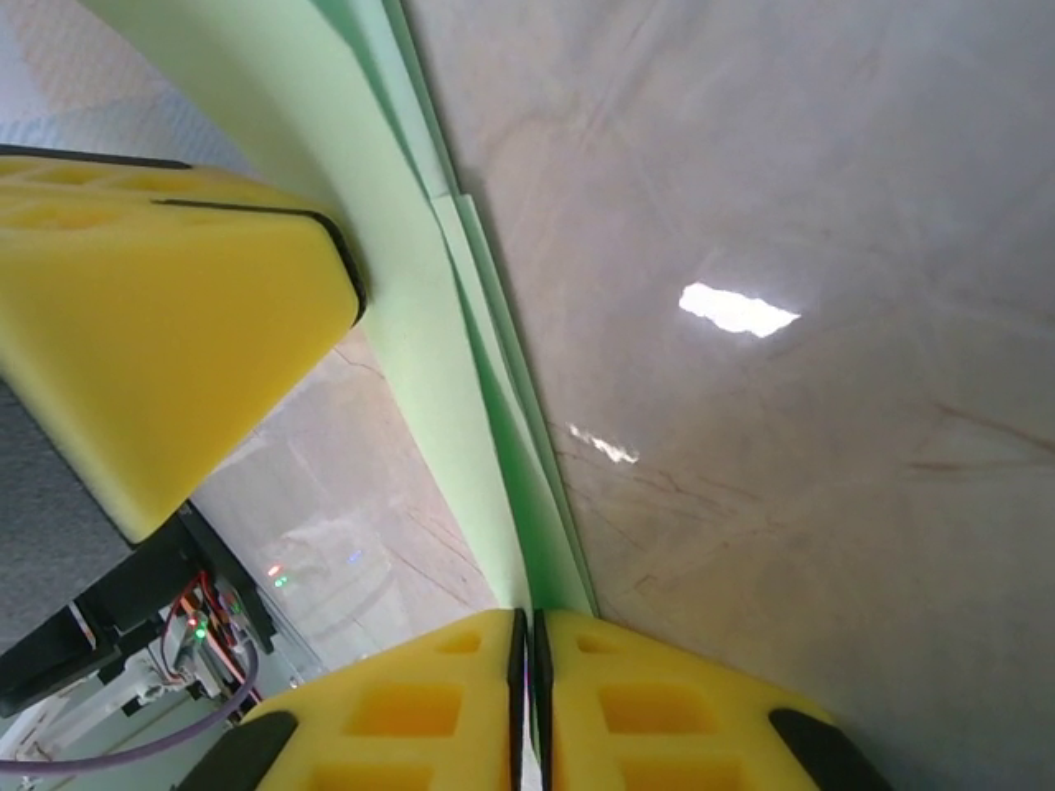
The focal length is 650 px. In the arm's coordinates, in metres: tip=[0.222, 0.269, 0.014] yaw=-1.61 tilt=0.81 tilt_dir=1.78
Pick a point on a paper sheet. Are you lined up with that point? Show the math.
Paper sheet: at (335, 131)
Where the gripper would land, going straight down: (560, 615)
Error right in the picture ≈ -0.034 m
Error up in the picture ≈ 0.064 m
Picture right, in the arm's axes = (cos(yaw), sin(yaw)) = (cos(-1.61), sin(-1.61)) = (-0.039, -0.999)
Picture up, in the arm's axes = (-sin(yaw), cos(yaw)) = (0.999, -0.039)
Move = error right × picture right + error up × picture up = -0.034 × (-0.039, -0.999) + 0.064 × (0.999, -0.039) = (0.065, 0.031) m
Target = tip + move = (0.222, 0.269) + (0.065, 0.031) = (0.287, 0.300) m
Distance to move = √(0.065² + 0.031²) = 0.072 m
Lined up (within 0.02 m)? 0.072 ≥ 0.02, so no
